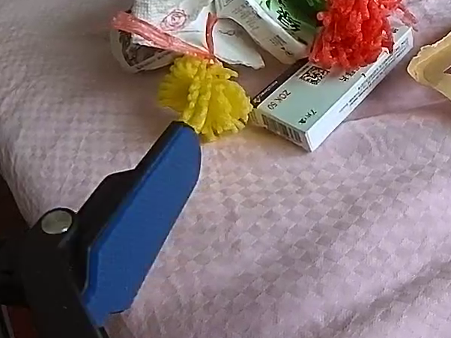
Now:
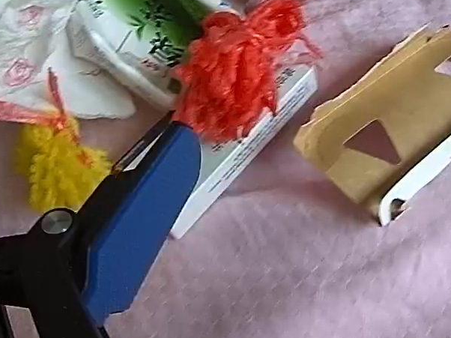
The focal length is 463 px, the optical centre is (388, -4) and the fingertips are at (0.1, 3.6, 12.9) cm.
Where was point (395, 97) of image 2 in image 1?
out of view
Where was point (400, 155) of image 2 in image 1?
out of view
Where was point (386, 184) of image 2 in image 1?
out of view
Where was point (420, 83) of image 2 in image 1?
out of view
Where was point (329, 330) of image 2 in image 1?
[444, 205]
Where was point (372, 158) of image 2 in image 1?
out of view
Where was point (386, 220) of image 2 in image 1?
out of view
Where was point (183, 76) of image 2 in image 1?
[322, 20]
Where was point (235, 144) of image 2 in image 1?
[359, 75]
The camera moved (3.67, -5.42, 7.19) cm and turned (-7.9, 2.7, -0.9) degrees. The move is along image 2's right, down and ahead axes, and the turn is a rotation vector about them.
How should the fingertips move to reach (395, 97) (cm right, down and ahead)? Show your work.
Same point in image 1: out of view, so can't triangulate
Estimated depth ≈ 20.9 cm
Right of the camera = (x − centre x) × depth ÷ focal length = (395 − 388) × 20.9 ÷ 463 = 0.3 cm
Down from the camera = (y − centre y) × depth ÷ focal length = (97 − (-4)) × 20.9 ÷ 463 = 4.6 cm
Offset = (right, down, depth) − fingertips = (0.3, 4.6, 20.9) − (0.1, 3.6, 12.9) = (0.2, 1.0, 8.0) cm
Between the fingers? no
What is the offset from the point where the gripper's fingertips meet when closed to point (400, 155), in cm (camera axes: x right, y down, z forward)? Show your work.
Same point in image 1: out of view, so can't triangulate
Estimated depth ≈ 18.2 cm
Right of the camera ≈ 0.5 cm
Down from the camera ≈ 6.5 cm
Offset = (right, down, depth) − fingertips = (0.5, 6.5, 18.2) − (0.1, 3.6, 12.9) = (0.4, 2.9, 5.3) cm
Between the fingers? no
